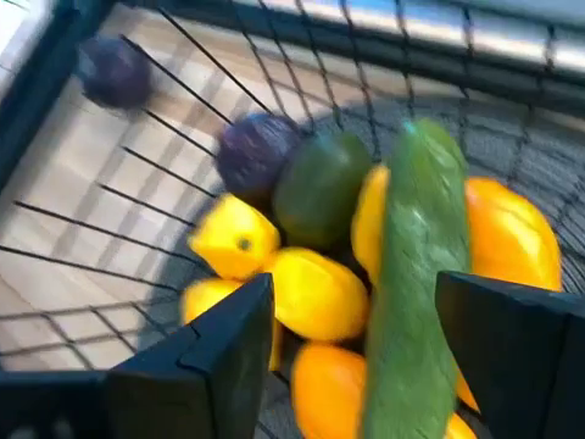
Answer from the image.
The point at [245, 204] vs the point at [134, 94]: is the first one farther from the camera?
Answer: No.
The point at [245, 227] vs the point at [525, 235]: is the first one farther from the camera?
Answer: Yes.
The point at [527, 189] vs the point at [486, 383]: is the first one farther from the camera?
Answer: Yes.
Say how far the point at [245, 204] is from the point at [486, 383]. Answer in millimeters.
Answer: Just about 182 millimetres.
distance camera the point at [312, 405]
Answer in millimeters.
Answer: Maybe 194 millimetres.
